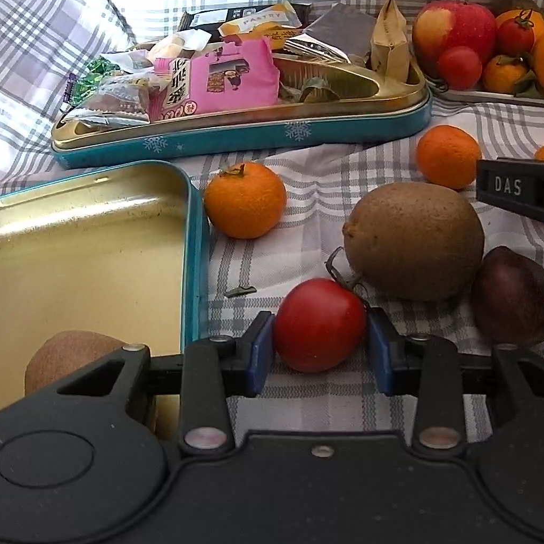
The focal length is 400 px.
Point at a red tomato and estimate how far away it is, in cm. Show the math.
Position in the image: (319, 325)
Edges: (279, 305), (356, 351)
Apparent size = √((356 - 279)² + (351 - 305)²) = 90 px
Physical size ≈ 3.2 cm
Depth = focal length · physical size / apparent size = 400 · 3.2 / 90 = 14.2 cm
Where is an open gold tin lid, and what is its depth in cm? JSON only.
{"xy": [54, 243], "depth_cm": 20.4}
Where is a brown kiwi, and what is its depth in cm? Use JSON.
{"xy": [413, 240], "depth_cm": 14.6}
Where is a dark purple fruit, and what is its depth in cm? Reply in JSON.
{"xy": [514, 296], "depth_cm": 13.9}
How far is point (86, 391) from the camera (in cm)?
7.3
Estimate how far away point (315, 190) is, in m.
0.225
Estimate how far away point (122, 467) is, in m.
0.048
